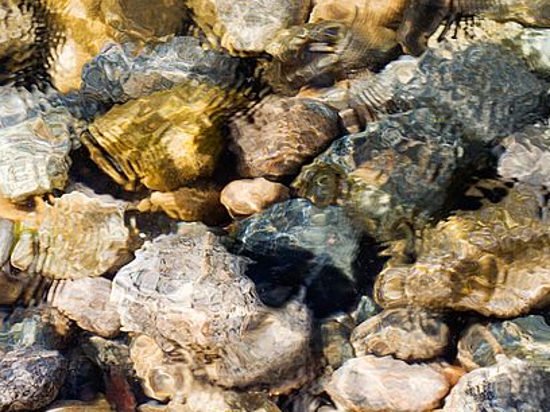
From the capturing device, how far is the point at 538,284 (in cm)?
296

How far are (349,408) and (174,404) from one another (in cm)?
52

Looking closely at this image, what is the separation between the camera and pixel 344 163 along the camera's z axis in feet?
10.6

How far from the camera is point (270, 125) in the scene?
3360 millimetres

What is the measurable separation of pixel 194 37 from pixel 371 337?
4.56ft

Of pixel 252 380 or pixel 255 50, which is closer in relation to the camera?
pixel 252 380

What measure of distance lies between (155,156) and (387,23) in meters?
1.02

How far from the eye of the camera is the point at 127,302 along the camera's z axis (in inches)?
117

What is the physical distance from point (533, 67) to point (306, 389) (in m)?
1.43

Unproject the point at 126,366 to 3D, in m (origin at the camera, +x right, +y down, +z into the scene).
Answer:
(-0.46, 0.50, 3.03)

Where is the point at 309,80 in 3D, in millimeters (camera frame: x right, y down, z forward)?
(124, -451, 3557)

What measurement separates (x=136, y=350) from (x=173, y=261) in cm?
30

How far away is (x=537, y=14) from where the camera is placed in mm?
3603

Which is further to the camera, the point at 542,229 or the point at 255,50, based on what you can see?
the point at 255,50

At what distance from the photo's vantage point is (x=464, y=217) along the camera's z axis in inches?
123

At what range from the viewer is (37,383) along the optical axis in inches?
112

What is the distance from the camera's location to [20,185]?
3353mm

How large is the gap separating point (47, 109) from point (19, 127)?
4.9 inches

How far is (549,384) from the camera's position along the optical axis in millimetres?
2761

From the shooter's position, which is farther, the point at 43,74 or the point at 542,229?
the point at 43,74

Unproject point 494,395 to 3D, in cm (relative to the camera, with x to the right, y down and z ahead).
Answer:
(61, 53, 271)
